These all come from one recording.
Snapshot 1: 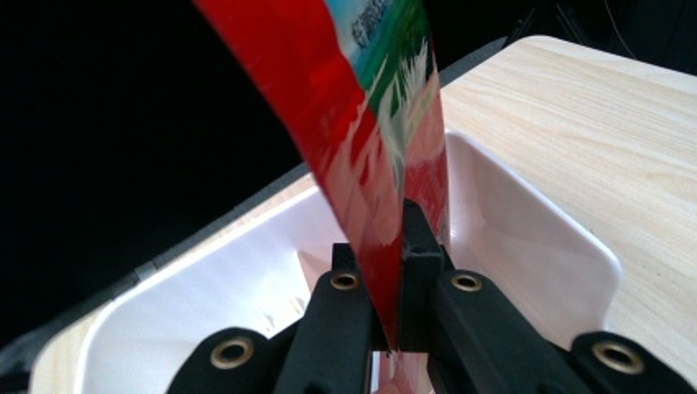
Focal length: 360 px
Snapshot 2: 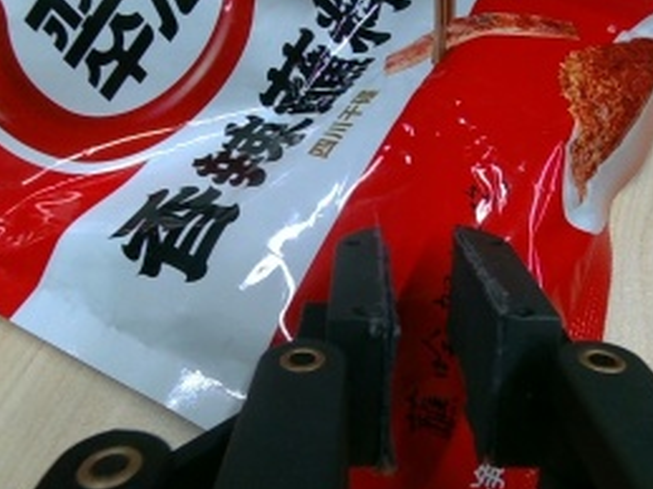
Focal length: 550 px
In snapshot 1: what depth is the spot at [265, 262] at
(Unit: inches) The depth is 9.4 inches.
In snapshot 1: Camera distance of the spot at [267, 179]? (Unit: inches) That's 41.9 inches.
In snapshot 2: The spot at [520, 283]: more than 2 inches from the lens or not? Yes
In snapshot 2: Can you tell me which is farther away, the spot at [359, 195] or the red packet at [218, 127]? The red packet at [218, 127].
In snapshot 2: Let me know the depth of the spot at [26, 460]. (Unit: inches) Estimated at 4.7 inches.
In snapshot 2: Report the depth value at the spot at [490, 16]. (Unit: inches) Estimated at 5.7 inches.
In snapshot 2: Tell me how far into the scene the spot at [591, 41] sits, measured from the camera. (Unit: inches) Its depth is about 5.2 inches.
